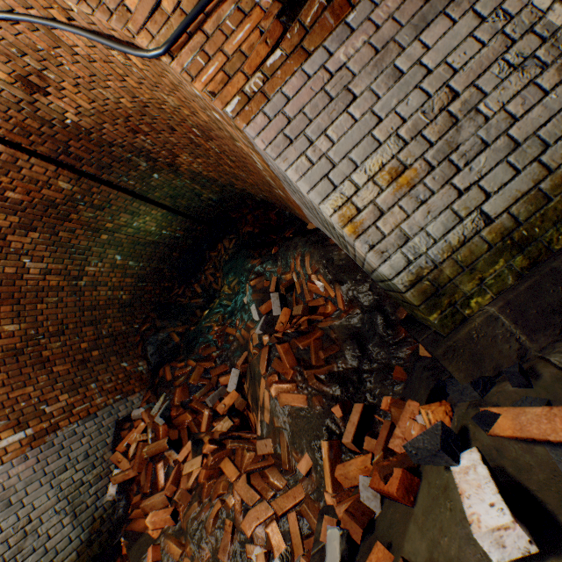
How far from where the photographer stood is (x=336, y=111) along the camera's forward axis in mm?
1521

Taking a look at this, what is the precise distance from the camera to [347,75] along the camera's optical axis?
1508mm

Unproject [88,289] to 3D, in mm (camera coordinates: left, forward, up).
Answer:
(3566, 5199, -154)

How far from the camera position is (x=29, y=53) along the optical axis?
2.33 meters

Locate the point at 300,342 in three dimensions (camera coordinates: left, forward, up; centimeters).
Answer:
(-20, 288, -63)

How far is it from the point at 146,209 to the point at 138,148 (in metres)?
1.49

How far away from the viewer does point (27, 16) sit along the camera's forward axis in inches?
76.0

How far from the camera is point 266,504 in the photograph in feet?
7.33

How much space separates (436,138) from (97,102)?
333 cm

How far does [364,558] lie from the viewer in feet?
4.48

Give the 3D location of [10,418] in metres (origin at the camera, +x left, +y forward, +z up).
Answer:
(3.50, 3.64, -1.78)

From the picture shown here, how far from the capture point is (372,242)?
147 cm

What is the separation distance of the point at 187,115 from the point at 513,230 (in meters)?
2.91

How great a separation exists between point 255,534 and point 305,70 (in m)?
3.22

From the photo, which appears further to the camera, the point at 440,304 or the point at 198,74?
the point at 198,74

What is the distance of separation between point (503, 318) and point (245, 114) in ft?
5.56

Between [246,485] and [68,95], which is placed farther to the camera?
[68,95]

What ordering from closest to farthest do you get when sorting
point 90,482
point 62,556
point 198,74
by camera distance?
point 198,74 < point 62,556 < point 90,482

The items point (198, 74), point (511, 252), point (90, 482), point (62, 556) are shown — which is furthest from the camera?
point (90, 482)

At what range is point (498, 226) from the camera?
4.34 ft

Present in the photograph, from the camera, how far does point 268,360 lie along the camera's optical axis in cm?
278

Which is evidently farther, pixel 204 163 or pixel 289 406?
pixel 204 163

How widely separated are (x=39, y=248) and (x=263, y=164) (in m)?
3.99
